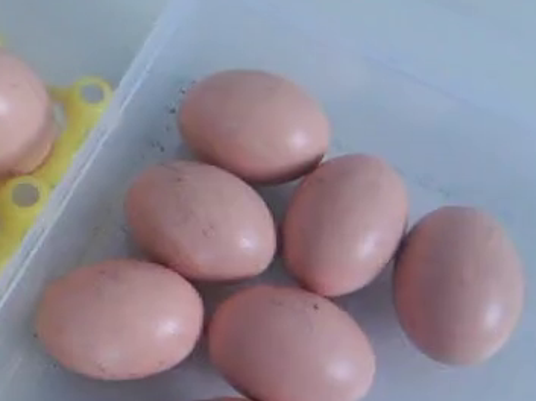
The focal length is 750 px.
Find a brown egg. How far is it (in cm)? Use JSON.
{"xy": [459, 278], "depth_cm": 25.0}
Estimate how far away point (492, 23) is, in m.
0.34
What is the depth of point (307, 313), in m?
0.25
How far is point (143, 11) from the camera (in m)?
0.33
